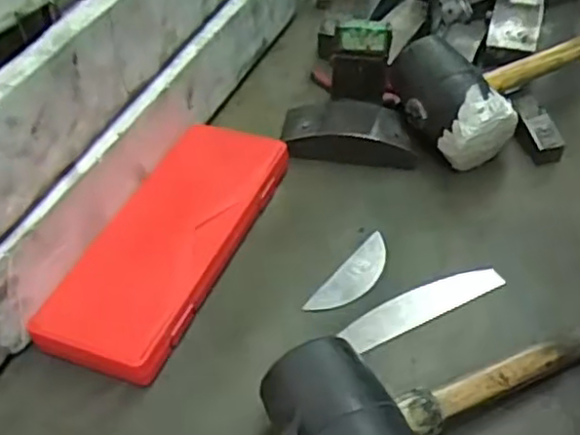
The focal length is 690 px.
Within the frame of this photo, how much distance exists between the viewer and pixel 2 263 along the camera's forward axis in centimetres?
44.6

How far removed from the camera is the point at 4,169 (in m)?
0.43

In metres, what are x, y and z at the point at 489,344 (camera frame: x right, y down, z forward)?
(0.145, 0.092, 0.494)

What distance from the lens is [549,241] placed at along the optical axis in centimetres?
56.5

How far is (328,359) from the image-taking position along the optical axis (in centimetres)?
40.2

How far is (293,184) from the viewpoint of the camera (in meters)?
0.60

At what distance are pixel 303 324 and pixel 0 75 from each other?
267 mm

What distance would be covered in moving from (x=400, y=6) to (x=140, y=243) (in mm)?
428

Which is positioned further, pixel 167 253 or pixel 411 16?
pixel 411 16

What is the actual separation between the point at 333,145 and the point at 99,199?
0.697 ft

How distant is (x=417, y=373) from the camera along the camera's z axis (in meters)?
0.48

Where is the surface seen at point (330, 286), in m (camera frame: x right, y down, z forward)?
(0.032, 0.053, 0.533)

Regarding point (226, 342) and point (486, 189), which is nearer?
point (226, 342)

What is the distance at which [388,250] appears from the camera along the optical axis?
22.35 inches

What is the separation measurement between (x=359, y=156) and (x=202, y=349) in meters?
0.24

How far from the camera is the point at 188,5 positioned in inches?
23.60

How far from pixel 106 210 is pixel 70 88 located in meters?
0.11

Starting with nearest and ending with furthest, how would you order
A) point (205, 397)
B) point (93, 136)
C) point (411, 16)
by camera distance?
point (205, 397)
point (93, 136)
point (411, 16)

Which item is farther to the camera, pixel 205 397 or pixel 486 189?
pixel 486 189

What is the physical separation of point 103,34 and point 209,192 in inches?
5.94

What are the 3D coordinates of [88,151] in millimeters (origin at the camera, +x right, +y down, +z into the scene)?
(-150, -49, 512)

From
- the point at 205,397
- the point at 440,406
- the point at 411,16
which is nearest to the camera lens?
the point at 440,406

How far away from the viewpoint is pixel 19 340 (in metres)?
0.48
